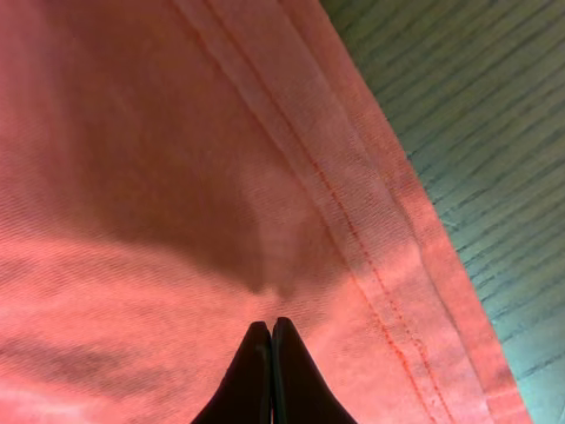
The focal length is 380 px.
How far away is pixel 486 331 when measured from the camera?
0.117m

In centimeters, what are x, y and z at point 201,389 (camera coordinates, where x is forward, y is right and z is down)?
(12.2, -2.6, 5.7)

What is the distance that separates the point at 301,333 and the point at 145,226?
55 mm

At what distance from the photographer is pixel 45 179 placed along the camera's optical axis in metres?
0.093

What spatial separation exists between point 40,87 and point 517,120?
11.4 centimetres

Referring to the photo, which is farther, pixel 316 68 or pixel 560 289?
pixel 560 289

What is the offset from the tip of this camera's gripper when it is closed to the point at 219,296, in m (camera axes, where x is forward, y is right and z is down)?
(0.013, -0.014, -0.011)

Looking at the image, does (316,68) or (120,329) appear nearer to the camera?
(316,68)

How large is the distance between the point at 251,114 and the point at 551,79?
0.234 feet

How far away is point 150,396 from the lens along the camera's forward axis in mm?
122

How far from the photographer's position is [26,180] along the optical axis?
0.093 metres

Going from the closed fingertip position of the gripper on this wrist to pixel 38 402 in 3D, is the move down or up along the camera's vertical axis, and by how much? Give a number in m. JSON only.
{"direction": "down", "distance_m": 0.027}

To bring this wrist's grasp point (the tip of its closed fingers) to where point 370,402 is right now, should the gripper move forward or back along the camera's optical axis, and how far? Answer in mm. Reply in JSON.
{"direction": "forward", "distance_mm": 30}

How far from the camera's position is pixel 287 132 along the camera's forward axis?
9.3 cm

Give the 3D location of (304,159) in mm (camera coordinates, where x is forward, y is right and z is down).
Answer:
(95, 5, -13)

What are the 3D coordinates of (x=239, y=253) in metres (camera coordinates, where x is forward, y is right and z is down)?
(0.104, -0.012, 0.011)

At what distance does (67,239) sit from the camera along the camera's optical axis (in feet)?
0.323

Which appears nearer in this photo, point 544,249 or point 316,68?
point 316,68

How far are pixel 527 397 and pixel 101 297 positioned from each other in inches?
5.52

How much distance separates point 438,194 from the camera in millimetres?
101

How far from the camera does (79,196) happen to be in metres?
0.096

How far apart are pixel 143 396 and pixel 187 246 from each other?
0.190 feet

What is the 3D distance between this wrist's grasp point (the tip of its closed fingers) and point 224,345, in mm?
25

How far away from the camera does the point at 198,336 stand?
0.113 metres
